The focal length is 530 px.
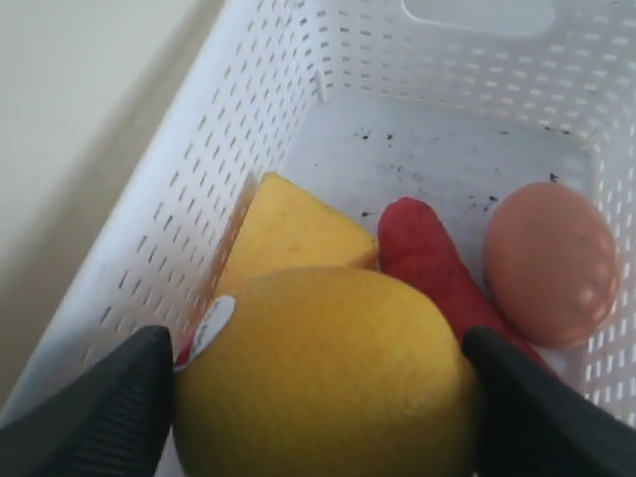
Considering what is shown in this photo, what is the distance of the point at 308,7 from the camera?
0.674ft

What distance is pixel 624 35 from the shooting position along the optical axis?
0.183 m

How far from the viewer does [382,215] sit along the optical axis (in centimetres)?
20.1

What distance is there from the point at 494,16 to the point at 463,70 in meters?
0.026

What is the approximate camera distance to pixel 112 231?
0.418 feet

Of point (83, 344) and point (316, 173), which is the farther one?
point (316, 173)

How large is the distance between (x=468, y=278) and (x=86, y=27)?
13.6 cm

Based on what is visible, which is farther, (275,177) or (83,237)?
(275,177)

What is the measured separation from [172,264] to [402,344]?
0.087m

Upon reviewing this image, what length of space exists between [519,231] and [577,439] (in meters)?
0.110

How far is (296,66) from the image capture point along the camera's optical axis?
220 mm

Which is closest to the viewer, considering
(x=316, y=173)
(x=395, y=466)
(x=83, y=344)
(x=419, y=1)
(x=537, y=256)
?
(x=395, y=466)

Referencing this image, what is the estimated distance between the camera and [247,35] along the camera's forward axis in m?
0.171

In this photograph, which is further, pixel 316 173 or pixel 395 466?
pixel 316 173

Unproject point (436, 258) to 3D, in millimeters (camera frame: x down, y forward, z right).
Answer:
(7, 177, 39)

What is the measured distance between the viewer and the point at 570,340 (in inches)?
6.83

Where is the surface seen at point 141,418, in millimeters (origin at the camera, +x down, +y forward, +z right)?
(33, 101, -33)

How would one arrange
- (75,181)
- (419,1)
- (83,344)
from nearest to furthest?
1. (83,344)
2. (75,181)
3. (419,1)

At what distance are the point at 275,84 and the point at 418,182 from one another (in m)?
0.072

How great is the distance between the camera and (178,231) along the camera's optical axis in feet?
0.510

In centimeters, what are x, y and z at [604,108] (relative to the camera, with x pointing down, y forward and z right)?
(-5.1, 21.0, 11.2)

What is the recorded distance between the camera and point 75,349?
123mm

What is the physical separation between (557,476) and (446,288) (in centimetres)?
9.4
